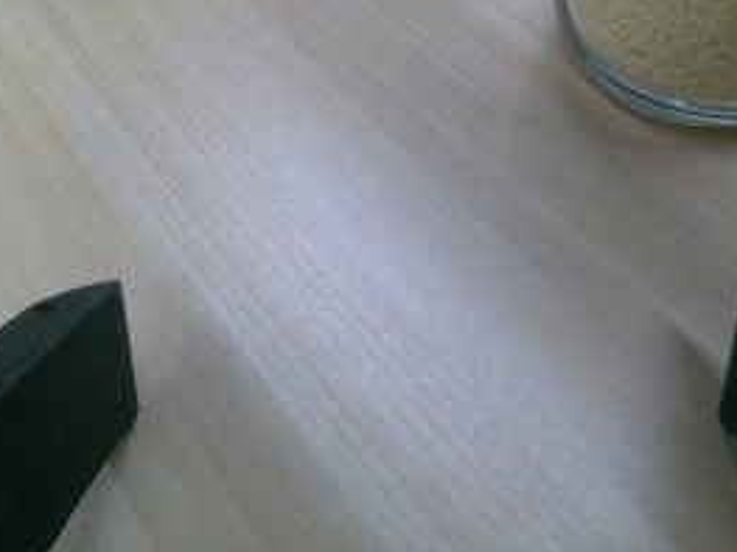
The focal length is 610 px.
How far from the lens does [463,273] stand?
0.145 m

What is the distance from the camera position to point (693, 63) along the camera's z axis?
0.144 meters

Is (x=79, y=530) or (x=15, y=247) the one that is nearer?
(x=79, y=530)

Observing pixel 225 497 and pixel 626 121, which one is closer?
pixel 225 497

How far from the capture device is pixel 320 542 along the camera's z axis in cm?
12.0

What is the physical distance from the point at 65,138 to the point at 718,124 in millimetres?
171

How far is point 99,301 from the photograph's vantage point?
3.41 inches

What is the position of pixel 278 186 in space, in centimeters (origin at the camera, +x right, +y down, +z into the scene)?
(-2.3, -2.3, 15.5)

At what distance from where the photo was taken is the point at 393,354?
0.137 metres

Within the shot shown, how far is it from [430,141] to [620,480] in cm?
9.3

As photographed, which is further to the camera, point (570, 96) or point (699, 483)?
point (570, 96)

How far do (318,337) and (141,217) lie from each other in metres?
0.054

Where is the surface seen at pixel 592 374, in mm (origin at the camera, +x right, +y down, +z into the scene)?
(50, 22, 135)

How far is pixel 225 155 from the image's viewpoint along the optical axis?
15.8 cm

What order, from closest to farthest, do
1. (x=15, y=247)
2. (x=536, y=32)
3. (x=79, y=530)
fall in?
(x=79, y=530), (x=15, y=247), (x=536, y=32)

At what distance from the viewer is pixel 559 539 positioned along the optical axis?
12.1 cm

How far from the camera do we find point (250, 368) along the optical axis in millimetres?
135

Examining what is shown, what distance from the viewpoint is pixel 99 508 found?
0.406 feet

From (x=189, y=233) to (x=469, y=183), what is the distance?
71mm

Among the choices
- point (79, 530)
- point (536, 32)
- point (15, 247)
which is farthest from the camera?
point (536, 32)

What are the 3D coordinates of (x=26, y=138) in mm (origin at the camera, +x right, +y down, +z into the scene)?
(-91, -37, 161)

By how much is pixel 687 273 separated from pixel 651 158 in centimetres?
3.3

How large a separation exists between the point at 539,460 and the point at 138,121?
13.1 centimetres
